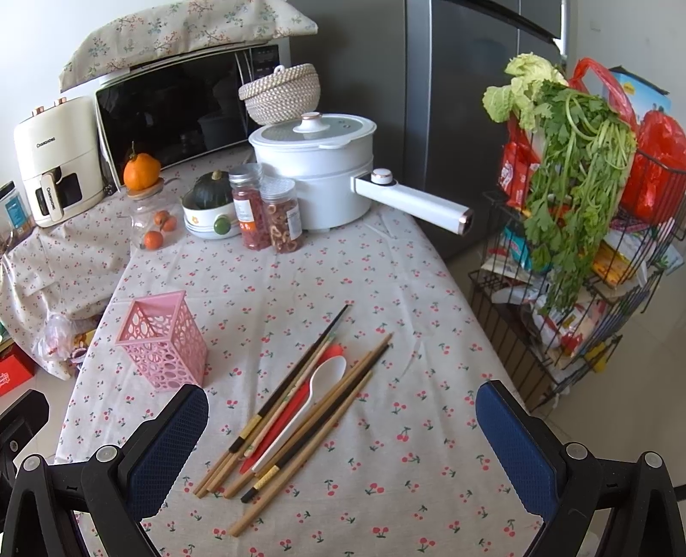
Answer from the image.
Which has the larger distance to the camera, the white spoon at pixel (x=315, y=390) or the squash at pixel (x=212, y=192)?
The squash.
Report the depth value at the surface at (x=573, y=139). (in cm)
22.3 cm.
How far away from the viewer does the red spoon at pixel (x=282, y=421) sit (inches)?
12.5 in.
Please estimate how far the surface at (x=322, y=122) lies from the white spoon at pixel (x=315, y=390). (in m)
0.474 m.
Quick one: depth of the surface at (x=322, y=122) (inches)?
21.5 in.
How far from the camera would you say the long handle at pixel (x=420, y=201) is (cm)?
47.0 cm.
